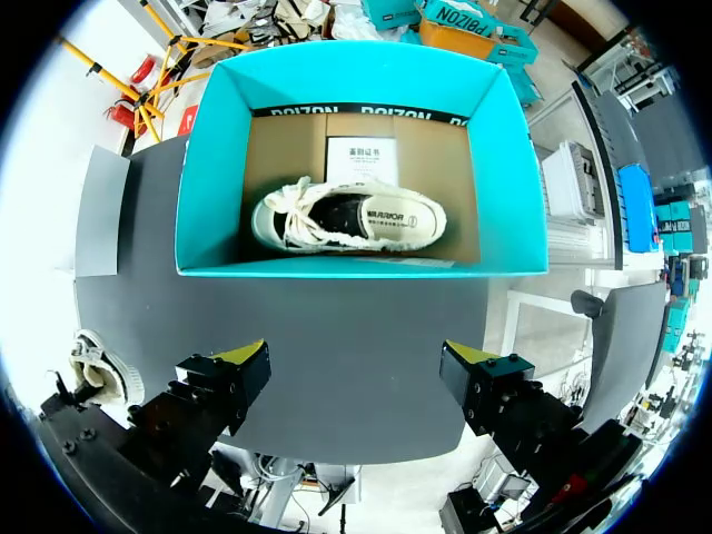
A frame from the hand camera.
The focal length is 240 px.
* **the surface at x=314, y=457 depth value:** 14.0 inches.
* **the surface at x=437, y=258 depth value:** 13.5 inches.
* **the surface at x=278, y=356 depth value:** 13.8 inches.
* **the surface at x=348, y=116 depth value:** 13.4 inches.
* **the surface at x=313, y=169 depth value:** 13.6 inches.
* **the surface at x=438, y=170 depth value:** 13.5 inches.
